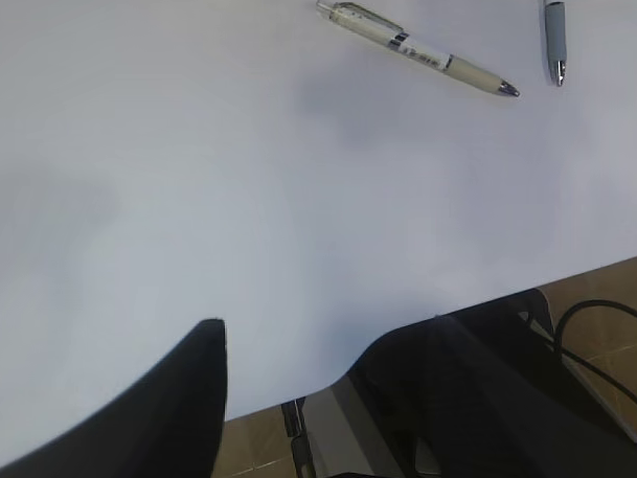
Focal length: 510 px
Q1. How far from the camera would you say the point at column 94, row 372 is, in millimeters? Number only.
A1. 326

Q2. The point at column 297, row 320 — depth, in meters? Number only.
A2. 0.341

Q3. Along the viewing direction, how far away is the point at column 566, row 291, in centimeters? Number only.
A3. 127.6

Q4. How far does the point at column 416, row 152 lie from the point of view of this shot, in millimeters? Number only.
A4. 347

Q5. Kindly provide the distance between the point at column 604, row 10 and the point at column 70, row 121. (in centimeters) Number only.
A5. 36.8

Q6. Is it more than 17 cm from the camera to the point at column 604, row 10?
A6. Yes

